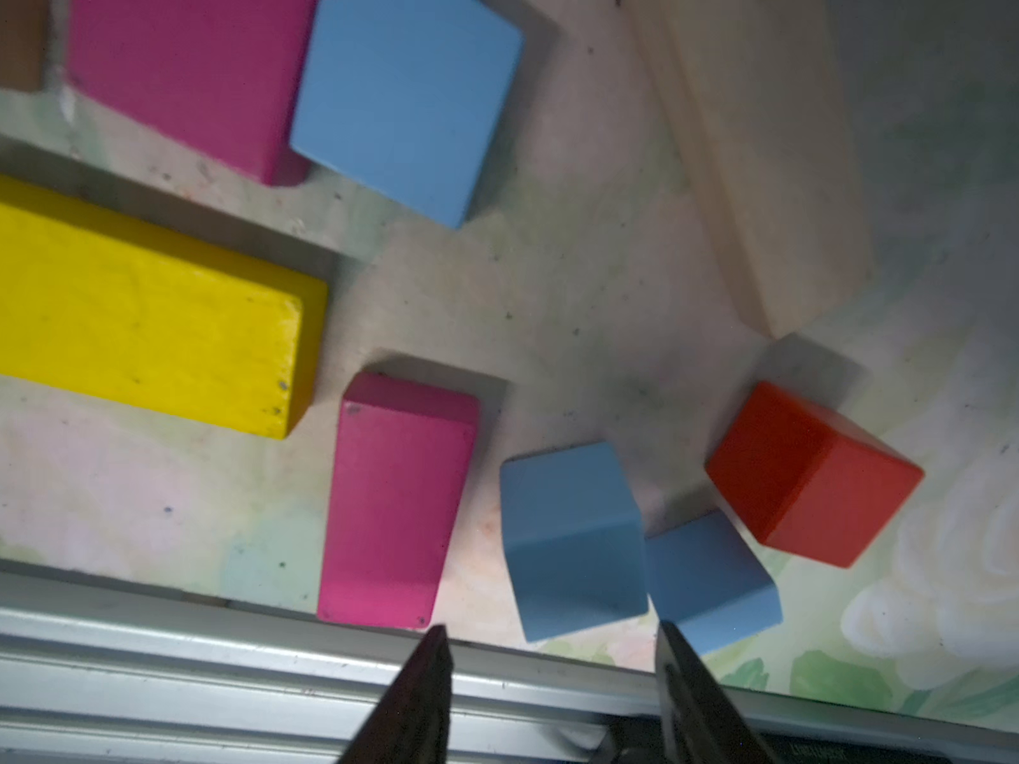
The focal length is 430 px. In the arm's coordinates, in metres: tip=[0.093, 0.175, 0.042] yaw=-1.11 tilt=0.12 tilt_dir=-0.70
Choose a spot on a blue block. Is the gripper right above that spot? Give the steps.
Blue block: at (411, 65)
Going straight down, the gripper lands at: (544, 625)
Gap right in the picture ~ -0.020 m
Gap up in the picture ~ 0.101 m
Picture right, in the arm's axes = (cos(yaw), sin(yaw)) = (cos(-1.11), sin(-1.11)) = (0.445, -0.896)
Picture up, in the arm's axes = (-sin(yaw), cos(yaw)) = (0.896, 0.445)
Move = gap right * picture right + gap up * picture up = -0.020 * (0.445, -0.896) + 0.101 * (0.896, 0.445) = (0.082, 0.063) m
Target = tip + move = (0.093, 0.175) + (0.082, 0.063) = (0.175, 0.238) m
Length of the move = sqrt(0.082**2 + 0.063**2) = 0.103 m
Lined up (within 0.02 m)? 0.103 >= 0.02, so no
